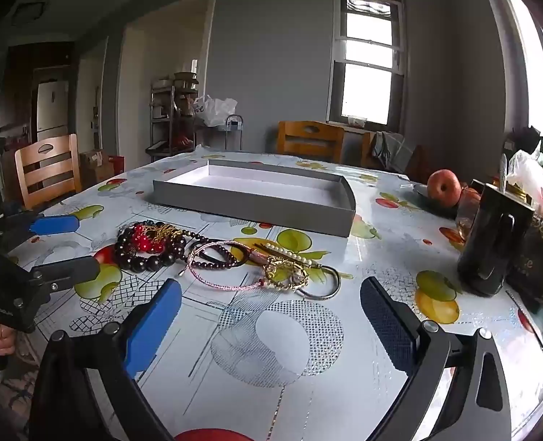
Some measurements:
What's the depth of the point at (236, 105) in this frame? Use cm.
144.5 centimeters

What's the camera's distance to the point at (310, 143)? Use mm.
1386 millimeters

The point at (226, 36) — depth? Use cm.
122.9 centimeters

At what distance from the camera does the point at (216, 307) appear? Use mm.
158 millimeters

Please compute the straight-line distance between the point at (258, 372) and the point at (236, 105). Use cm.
163.8 centimeters

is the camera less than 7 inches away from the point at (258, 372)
yes

